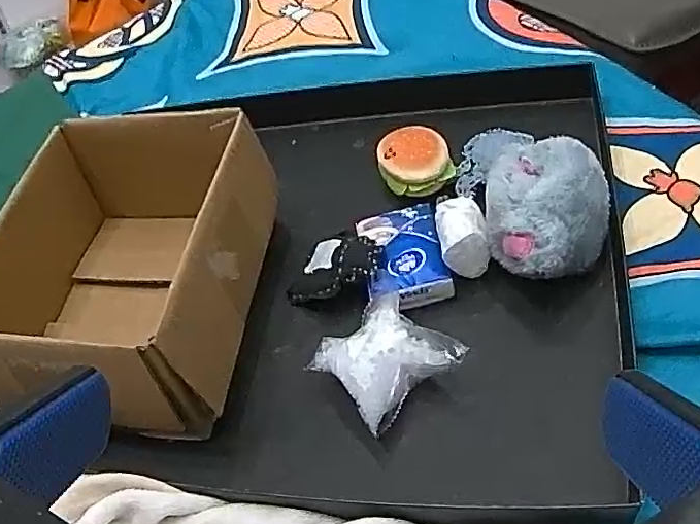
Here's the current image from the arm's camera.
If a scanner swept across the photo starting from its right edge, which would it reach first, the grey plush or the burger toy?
The grey plush

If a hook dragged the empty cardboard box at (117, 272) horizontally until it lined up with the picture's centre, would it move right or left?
Right

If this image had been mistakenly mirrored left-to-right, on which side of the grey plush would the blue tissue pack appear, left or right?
Right

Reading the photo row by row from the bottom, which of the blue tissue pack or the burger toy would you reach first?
The blue tissue pack

